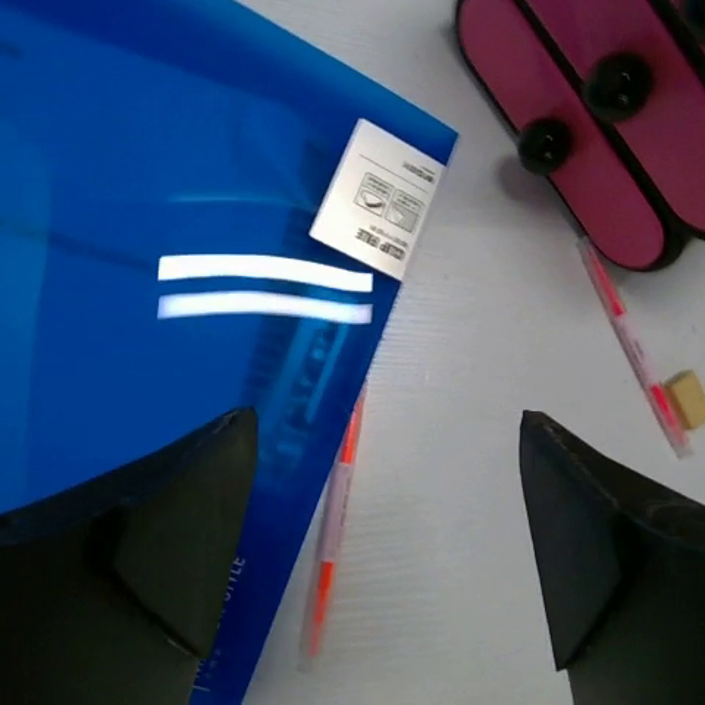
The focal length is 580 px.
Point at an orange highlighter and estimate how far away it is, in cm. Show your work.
Location: (340, 481)
Edges: (309, 663), (350, 419)
Size in pixels = sqrt((350 - 309)^2 + (663 - 419)^2) = 247 px
Actual size: about 12.1 cm
Distance = focal length * actual size / size in pixels = 580 * 12.1 / 247 = 28.4 cm
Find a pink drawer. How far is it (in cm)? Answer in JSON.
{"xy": [513, 65], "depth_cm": 31.7}
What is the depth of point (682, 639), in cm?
6.3
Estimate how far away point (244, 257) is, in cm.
28.5
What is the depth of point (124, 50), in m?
0.280
